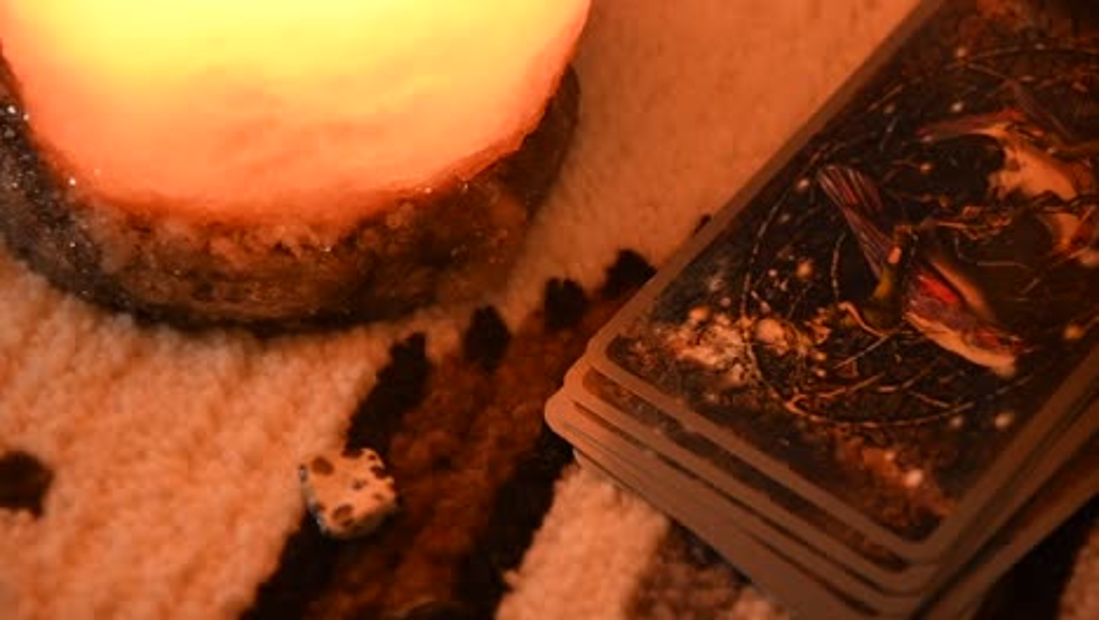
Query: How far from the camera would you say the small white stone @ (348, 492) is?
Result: Somewhere near 14.9 inches.
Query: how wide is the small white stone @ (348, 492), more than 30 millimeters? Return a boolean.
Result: false
